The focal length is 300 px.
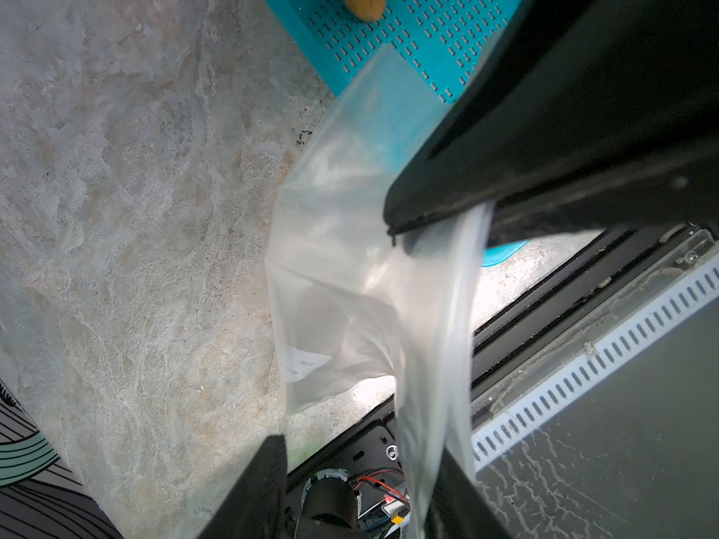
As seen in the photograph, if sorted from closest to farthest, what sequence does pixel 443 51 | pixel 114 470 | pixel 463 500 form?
pixel 463 500 → pixel 443 51 → pixel 114 470

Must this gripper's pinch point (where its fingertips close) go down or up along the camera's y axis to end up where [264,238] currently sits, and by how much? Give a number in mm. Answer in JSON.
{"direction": "up", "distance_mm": 86}

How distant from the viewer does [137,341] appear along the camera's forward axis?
0.358 m

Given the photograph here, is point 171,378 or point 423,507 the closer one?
point 423,507

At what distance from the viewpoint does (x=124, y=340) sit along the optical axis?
35.8 cm

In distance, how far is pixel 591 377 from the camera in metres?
0.361

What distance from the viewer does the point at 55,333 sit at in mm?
356

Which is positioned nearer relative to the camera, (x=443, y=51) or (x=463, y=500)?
(x=463, y=500)

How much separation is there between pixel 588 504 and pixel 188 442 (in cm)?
49.6

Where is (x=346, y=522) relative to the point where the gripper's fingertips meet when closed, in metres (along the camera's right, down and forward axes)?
(-0.011, 0.198, 0.219)

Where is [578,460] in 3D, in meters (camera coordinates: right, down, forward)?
(0.264, 0.215, 0.367)

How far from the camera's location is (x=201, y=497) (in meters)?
0.369

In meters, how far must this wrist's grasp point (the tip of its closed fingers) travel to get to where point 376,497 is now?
0.325

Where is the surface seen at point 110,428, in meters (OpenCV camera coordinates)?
(-0.311, 0.186, 0.363)

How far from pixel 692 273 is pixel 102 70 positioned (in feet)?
2.318

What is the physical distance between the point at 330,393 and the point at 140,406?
23.7cm

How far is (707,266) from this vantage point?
1.155 feet

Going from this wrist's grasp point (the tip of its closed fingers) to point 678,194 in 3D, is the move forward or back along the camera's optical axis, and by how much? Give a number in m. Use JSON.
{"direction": "back", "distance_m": 0.052}

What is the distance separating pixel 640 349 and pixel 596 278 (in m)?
0.093

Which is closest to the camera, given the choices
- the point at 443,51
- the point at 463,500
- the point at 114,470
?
the point at 463,500

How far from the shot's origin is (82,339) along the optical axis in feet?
1.171

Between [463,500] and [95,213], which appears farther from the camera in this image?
[95,213]

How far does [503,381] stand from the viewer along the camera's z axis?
36.3 cm

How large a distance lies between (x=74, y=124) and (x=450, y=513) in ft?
1.620

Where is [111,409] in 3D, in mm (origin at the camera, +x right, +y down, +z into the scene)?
(-308, 163, 362)

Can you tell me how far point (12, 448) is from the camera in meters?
0.373

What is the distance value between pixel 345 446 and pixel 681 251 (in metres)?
0.441
